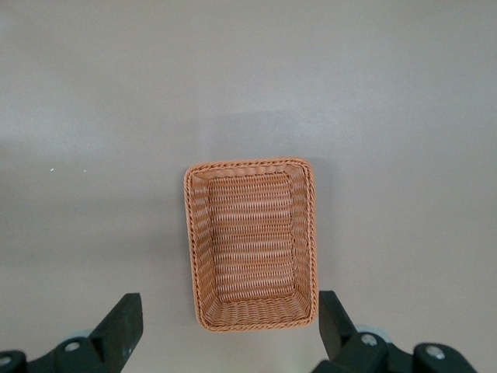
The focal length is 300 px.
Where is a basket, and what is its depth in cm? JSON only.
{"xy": [251, 207], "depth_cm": 61.9}
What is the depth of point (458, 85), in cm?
58.6
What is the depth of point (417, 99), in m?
0.591
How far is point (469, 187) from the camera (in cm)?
61.1
